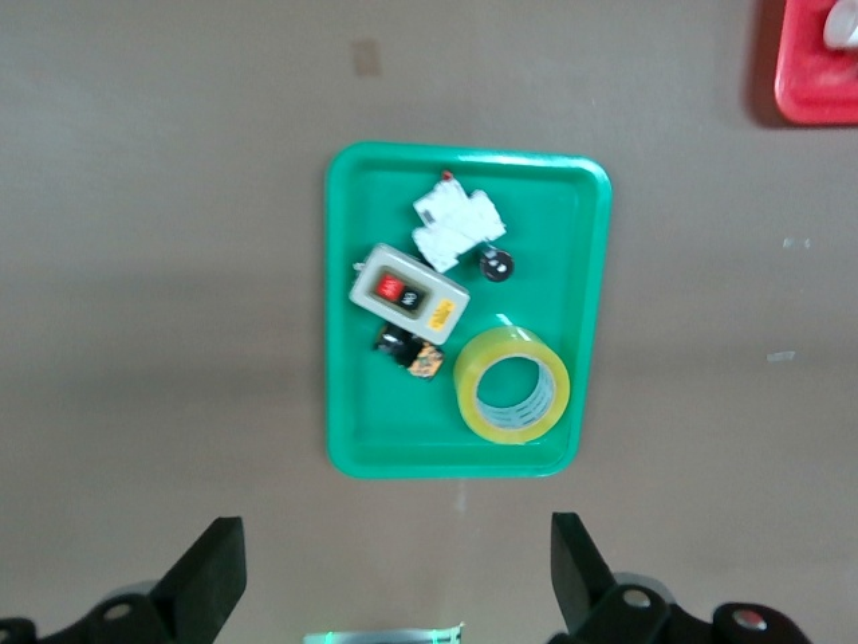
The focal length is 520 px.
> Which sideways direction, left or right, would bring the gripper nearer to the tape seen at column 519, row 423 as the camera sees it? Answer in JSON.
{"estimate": "right"}
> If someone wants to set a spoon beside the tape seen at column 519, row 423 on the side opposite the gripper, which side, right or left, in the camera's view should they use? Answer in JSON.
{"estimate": "right"}
